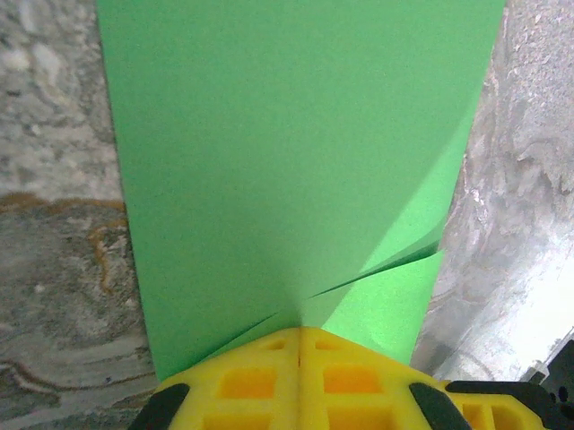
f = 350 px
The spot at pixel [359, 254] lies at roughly 97 mm from the camera.
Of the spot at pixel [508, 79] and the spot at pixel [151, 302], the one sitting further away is the spot at pixel [508, 79].
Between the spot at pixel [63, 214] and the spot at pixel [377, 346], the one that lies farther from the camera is the spot at pixel [377, 346].
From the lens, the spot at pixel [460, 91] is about 103 mm away.
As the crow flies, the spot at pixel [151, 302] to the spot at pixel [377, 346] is 87 mm.
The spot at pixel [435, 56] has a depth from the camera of 90 mm.
